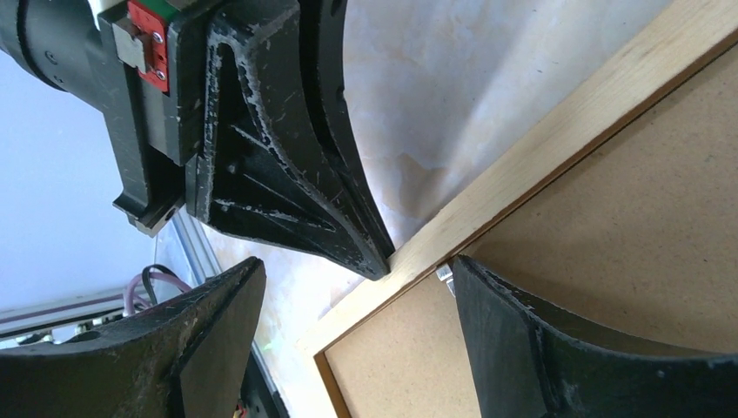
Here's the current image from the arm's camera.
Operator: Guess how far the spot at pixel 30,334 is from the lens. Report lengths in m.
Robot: ~0.550 meters.
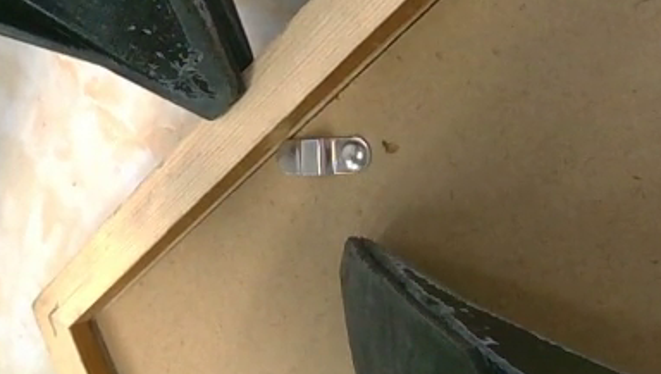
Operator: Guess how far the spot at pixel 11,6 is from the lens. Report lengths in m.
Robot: ~0.144 meters.
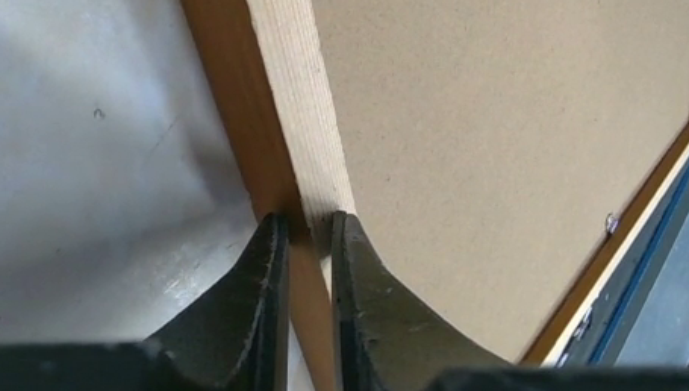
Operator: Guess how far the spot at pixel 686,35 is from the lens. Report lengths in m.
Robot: ~0.372 meters.
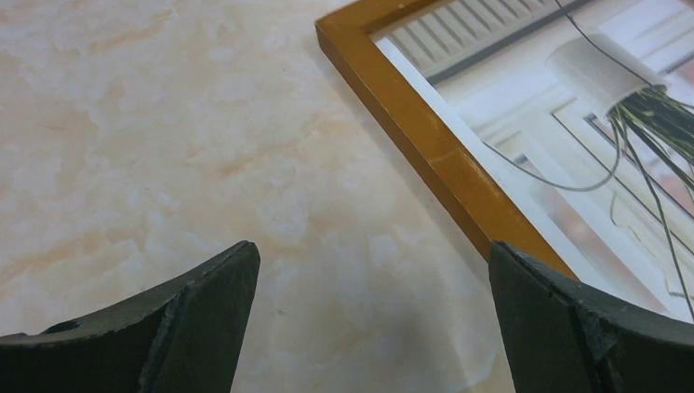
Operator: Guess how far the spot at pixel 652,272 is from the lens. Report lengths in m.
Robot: ~0.160 meters.
